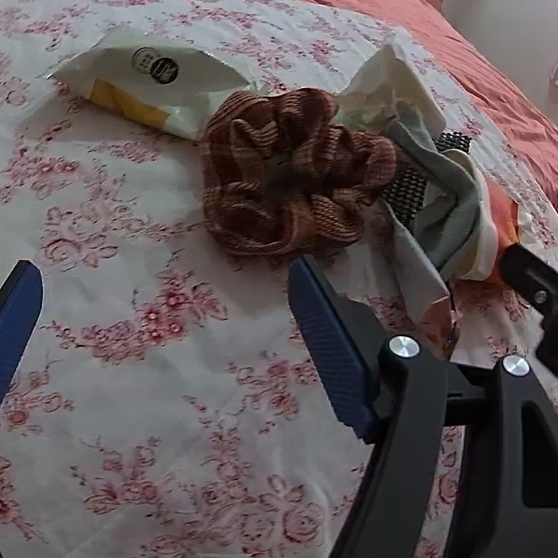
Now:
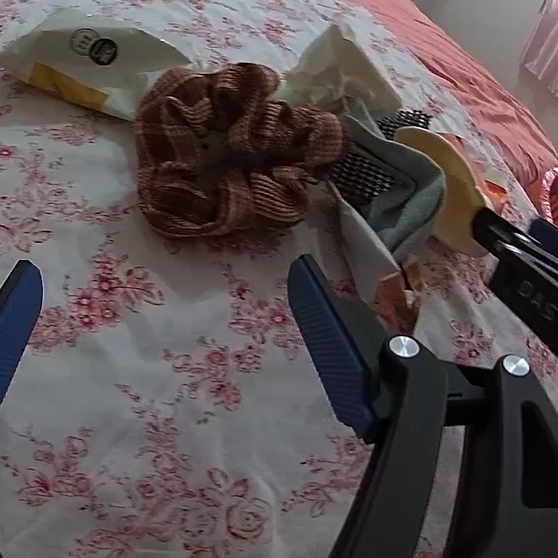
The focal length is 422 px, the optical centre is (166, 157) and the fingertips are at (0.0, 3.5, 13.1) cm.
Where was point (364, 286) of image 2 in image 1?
[414, 306]
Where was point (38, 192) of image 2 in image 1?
[103, 208]
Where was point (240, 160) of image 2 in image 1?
[300, 181]
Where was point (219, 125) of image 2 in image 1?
[283, 148]
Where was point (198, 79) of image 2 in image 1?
[264, 103]
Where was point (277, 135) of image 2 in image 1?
[337, 158]
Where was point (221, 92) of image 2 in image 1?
[287, 116]
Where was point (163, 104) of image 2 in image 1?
[231, 127]
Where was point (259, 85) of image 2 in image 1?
[322, 110]
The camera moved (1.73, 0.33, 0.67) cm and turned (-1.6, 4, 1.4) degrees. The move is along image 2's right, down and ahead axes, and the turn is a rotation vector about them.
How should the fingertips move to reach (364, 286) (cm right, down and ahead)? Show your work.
In image 1: (414, 306)
Lens distortion: too large to triangulate
Estimated depth ≈ 17.5 cm
Right of the camera ≈ 9.3 cm
Down from the camera ≈ 6.0 cm
From the fingertips = (right, down, depth) − fingertips = (9.3, 6.0, 17.5) − (0.0, 3.5, 13.1) = (9.3, 2.5, 4.4) cm
Between the fingers? no
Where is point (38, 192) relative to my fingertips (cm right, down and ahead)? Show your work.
In image 1: (103, 208)
Lens distortion: too large to triangulate
Estimated depth ≈ 19.9 cm
Right of the camera ≈ -6.2 cm
Down from the camera ≈ 1.7 cm
From the fingertips = (right, down, depth) − fingertips = (-6.2, 1.7, 19.9) − (0.0, 3.5, 13.1) = (-6.2, -1.8, 6.8) cm
Between the fingers? no
